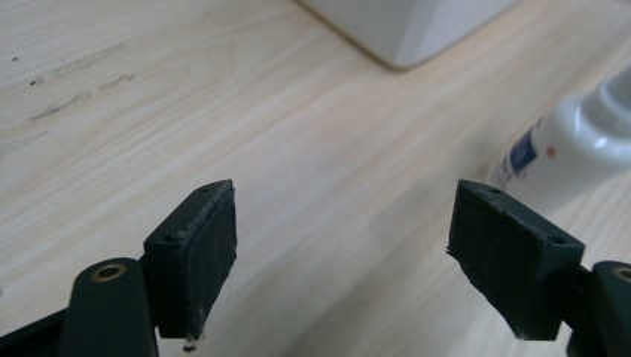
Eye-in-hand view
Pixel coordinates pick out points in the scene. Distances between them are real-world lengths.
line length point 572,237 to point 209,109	15 cm
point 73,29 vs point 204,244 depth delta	11 cm
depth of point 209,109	16 cm
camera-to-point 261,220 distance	14 cm
